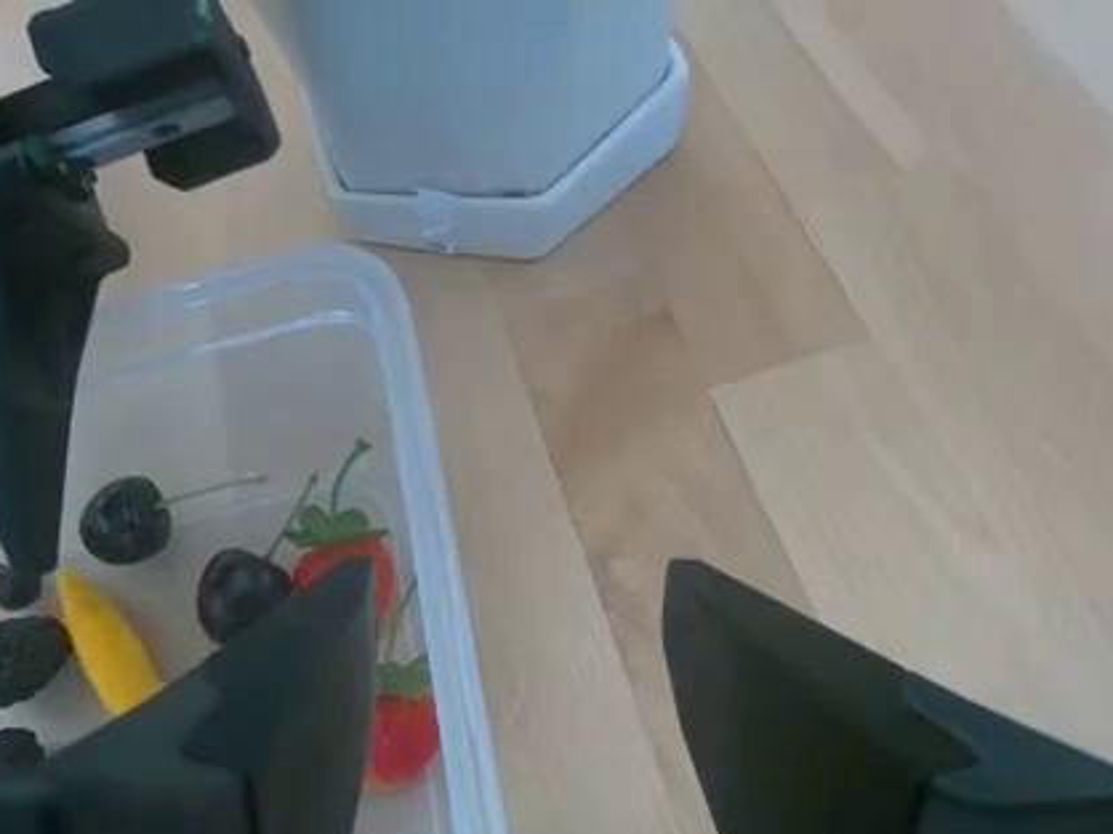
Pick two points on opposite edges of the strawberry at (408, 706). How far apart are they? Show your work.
Real span: about 2.9 cm
Edges: (398, 789), (414, 662)
Span in the image = sqrt((414 - 398)^2 + (789 - 662)^2) = 128 px
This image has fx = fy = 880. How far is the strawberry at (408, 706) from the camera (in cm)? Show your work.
Distance = focal length * real span / span in the image = 880 * 2.9 / 128 = 19.9 cm
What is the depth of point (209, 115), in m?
0.18
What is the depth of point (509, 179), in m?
0.25
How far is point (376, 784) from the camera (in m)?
0.21
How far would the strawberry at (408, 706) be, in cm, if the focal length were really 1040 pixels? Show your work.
Distance = focal length * real span / span in the image = 1040 * 2.9 / 128 = 23.6 cm
